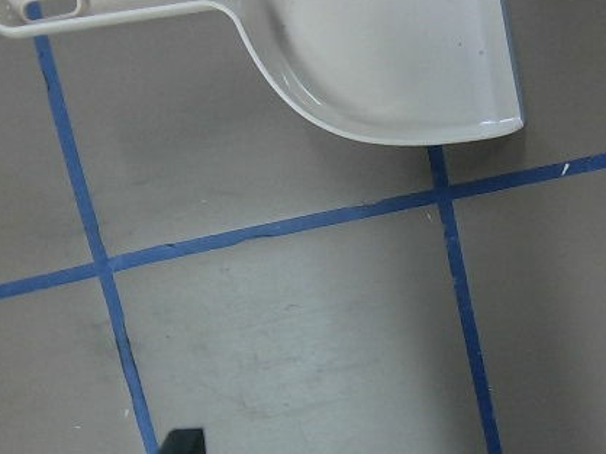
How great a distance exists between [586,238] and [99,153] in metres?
0.332

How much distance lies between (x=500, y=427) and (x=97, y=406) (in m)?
0.285

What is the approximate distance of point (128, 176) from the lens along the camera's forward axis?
0.470 m

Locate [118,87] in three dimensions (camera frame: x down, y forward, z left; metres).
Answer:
(-0.091, 0.466, 0.121)

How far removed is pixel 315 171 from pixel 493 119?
0.401 feet

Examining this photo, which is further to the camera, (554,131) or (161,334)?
(161,334)

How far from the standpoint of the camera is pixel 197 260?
47.0cm

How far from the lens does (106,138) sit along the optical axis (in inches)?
18.48

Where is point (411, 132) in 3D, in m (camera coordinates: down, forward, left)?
(-0.061, 0.438, -0.070)

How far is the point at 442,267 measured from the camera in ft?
1.490

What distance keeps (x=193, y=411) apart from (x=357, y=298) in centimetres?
14.1

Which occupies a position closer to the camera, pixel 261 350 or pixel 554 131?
pixel 554 131

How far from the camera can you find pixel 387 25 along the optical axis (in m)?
0.440

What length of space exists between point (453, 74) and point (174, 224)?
21.0 cm

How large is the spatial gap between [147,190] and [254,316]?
11.2cm

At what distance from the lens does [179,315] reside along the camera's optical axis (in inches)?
18.70

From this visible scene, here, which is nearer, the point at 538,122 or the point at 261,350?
the point at 538,122

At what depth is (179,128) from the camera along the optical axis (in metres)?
0.464

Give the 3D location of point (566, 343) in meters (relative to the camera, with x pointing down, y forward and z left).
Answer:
(0.080, 0.450, -0.181)

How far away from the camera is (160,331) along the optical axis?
0.477 metres

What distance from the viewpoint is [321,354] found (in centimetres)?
46.7
